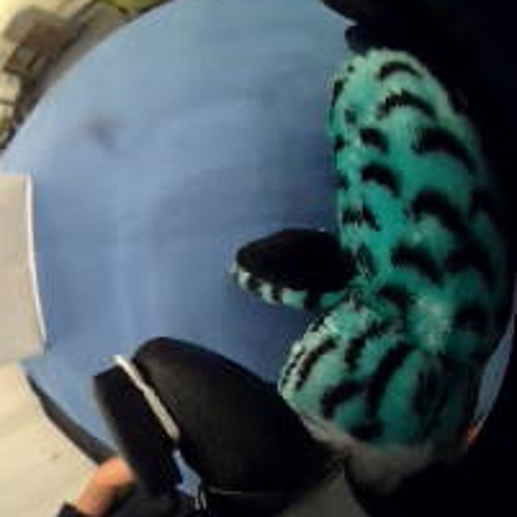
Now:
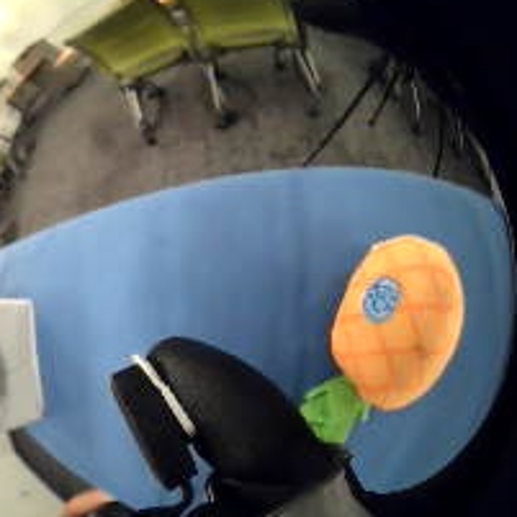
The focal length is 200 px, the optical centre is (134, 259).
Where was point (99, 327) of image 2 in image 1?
[132, 120]
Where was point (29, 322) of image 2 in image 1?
[26, 204]
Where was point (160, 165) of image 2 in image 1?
hidden
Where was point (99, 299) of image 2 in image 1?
[129, 83]
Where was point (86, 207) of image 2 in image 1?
hidden
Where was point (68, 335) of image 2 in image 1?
[77, 179]
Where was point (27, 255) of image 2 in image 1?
[25, 132]
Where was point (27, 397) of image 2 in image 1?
[17, 315]
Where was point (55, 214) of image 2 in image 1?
hidden
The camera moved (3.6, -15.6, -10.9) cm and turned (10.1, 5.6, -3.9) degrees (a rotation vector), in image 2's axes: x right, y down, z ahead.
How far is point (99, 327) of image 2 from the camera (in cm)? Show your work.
Same point in image 1: (132, 120)
Lens distortion: too large to triangulate
Estimated depth ≈ 23.9 cm
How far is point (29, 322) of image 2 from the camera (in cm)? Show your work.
Same point in image 1: (26, 204)
Lens distortion: too large to triangulate
Estimated depth ≈ 32.4 cm
